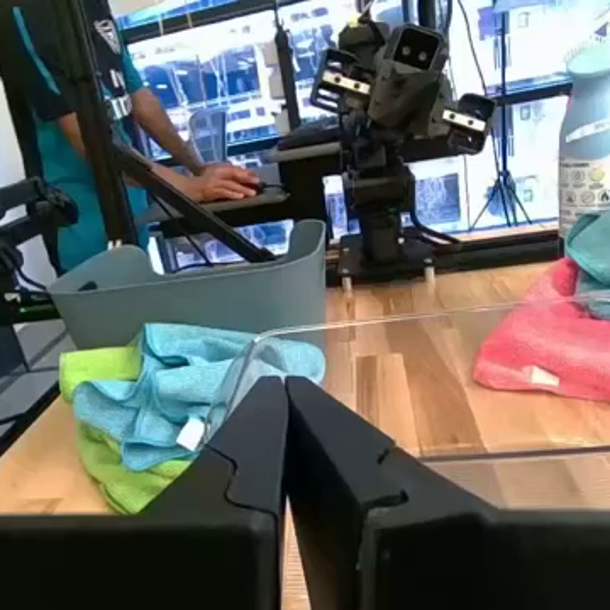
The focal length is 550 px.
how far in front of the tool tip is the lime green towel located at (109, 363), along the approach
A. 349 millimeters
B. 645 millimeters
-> A. 349 millimeters
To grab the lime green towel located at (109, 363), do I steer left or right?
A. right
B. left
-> B. left
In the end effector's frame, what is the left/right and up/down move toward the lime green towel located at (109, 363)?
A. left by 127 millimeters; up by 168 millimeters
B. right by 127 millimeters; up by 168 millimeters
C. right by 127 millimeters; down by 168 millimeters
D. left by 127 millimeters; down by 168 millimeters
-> D. left by 127 millimeters; down by 168 millimeters
